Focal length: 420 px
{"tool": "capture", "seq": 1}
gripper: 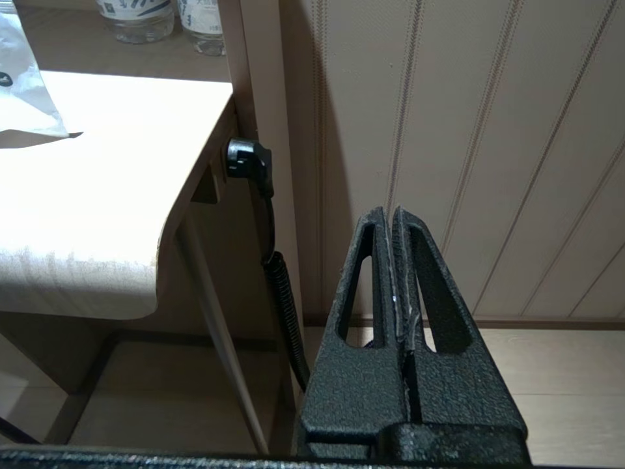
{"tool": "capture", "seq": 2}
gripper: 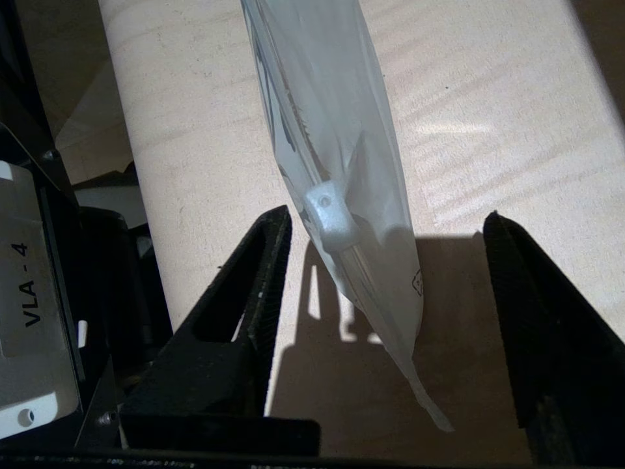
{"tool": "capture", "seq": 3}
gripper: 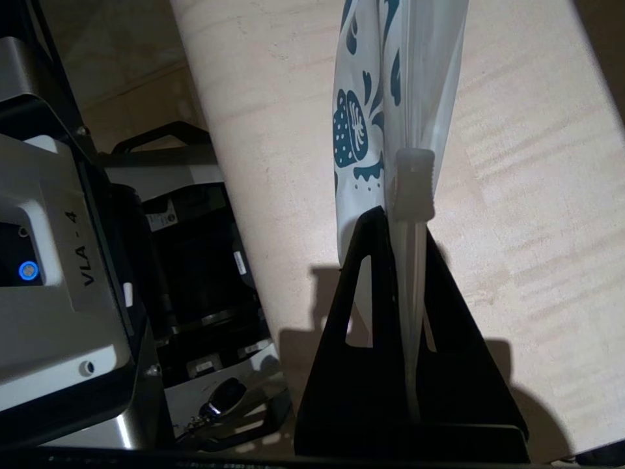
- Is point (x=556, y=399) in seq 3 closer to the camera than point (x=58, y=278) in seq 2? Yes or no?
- yes
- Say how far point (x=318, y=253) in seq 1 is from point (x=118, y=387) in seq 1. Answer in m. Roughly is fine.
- 0.58 m
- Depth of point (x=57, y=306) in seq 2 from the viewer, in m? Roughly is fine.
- 0.33 m
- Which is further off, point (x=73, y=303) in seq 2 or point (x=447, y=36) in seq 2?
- point (x=73, y=303) in seq 2
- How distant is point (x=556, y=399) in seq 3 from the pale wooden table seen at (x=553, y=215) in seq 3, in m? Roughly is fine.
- 0.09 m
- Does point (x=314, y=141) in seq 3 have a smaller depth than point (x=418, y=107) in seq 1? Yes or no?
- yes
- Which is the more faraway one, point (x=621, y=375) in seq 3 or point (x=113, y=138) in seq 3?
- point (x=113, y=138) in seq 3
